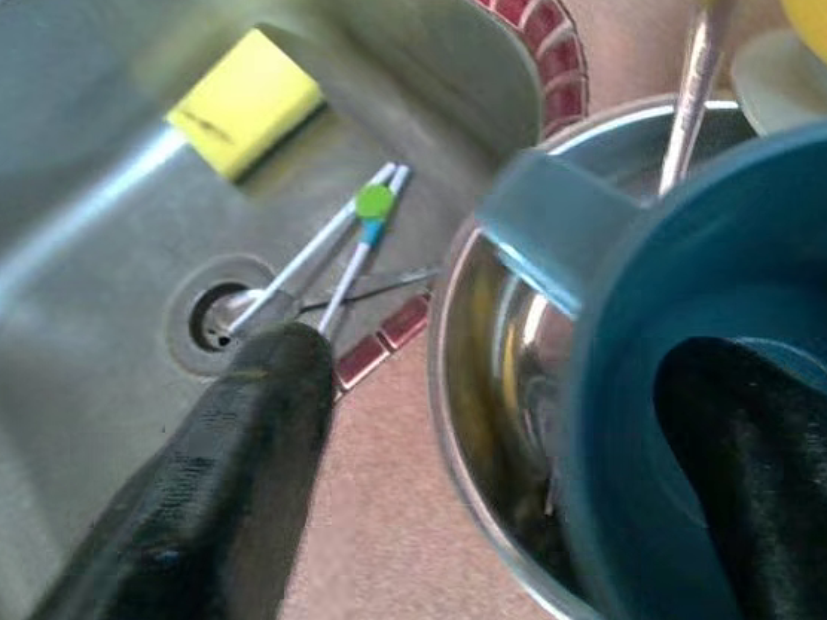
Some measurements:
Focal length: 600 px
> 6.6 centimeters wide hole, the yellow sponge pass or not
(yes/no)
no
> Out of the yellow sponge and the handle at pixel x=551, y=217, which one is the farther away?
The yellow sponge lies farther out.
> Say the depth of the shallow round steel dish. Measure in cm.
Roughly 16.1 centimeters from the viewpoint.
